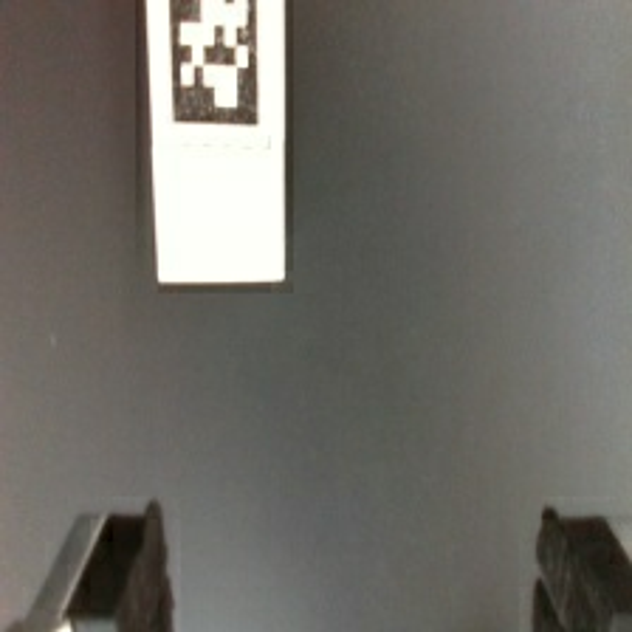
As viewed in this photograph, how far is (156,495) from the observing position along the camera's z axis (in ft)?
0.50

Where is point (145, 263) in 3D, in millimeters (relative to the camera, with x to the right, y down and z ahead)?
(-55, -8, 141)

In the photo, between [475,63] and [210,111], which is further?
[475,63]

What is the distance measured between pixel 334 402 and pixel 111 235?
0.08 meters

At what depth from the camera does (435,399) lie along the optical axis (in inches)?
6.05

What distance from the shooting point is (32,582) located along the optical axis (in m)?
0.15

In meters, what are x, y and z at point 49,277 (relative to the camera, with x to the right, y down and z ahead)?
(-0.085, -0.006, 0.140)

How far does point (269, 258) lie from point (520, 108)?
0.09 meters

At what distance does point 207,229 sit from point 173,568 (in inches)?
3.17

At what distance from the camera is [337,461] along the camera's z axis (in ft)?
0.51

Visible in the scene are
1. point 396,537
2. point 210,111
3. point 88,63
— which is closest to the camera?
point 210,111

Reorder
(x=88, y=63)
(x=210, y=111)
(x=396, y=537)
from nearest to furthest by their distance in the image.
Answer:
1. (x=210, y=111)
2. (x=88, y=63)
3. (x=396, y=537)

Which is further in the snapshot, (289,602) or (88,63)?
(289,602)

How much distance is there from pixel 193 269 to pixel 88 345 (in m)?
0.06

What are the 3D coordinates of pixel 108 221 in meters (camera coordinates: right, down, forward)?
(-0.066, -0.016, 0.139)

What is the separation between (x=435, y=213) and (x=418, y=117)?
1.8cm

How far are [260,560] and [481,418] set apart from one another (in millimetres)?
82

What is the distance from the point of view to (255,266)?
0.11 m

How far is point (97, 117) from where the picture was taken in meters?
0.13

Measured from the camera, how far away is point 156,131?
4.22 inches

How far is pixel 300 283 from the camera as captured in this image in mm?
145

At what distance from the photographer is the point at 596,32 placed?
139mm

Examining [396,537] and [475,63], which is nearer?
[475,63]
